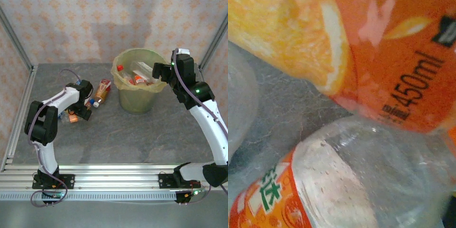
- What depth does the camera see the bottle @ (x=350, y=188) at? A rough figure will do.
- Roughly 8 cm.
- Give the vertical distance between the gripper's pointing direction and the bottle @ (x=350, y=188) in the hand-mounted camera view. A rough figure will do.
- Up by 2 cm.
